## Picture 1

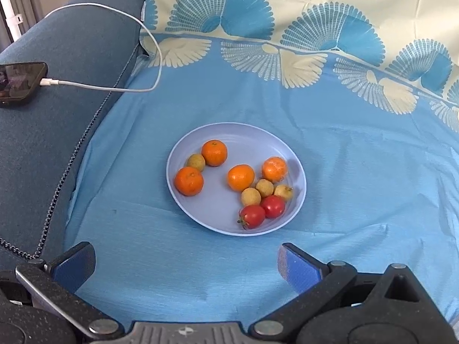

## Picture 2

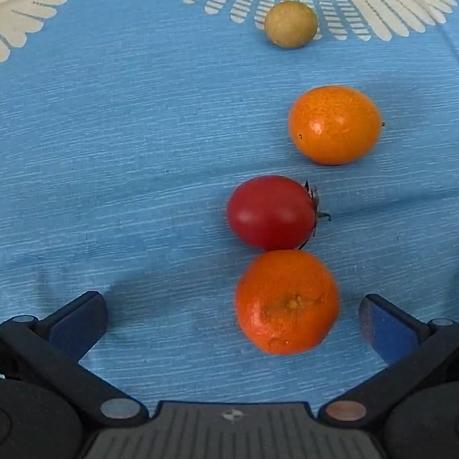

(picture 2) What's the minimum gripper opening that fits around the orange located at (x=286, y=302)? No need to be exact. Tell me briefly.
In reality, the orange located at (x=286, y=302) is 4 centimetres wide.
